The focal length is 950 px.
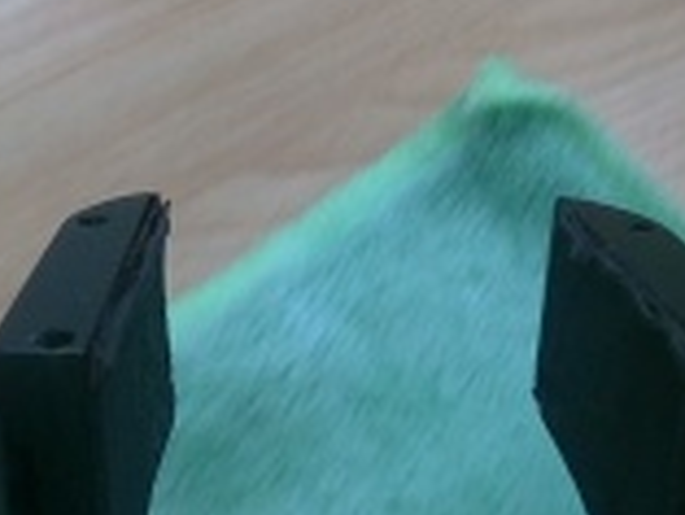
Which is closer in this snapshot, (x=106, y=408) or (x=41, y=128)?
(x=106, y=408)

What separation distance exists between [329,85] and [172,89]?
3.1 cm

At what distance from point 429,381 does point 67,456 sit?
0.09m

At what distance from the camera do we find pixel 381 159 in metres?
0.18

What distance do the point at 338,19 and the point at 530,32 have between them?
4.0cm

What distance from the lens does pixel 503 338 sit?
0.16 metres

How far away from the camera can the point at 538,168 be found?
0.18 metres

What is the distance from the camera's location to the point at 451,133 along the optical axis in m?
0.18

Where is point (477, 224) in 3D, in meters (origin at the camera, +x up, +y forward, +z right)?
(0.006, 0.171, 0.024)

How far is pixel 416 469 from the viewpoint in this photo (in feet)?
0.47

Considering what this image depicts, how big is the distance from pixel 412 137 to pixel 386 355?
0.161 feet

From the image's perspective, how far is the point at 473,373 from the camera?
0.505ft

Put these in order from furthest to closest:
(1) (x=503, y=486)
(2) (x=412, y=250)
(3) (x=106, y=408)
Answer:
(2) (x=412, y=250), (1) (x=503, y=486), (3) (x=106, y=408)

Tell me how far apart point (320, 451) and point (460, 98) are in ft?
0.26

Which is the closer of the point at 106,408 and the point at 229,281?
the point at 106,408

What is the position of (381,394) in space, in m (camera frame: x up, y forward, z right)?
(-0.022, 0.150, 0.006)

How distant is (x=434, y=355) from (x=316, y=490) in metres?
0.03

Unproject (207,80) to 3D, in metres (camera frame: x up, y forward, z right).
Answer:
(0.034, 0.185, -0.027)

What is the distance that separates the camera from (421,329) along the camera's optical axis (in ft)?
0.52

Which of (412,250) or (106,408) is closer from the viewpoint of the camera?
(106,408)

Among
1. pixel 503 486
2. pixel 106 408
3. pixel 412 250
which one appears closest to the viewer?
pixel 106 408

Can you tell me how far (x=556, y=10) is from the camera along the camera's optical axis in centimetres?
20.4

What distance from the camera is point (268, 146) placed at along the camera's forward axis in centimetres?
17.9
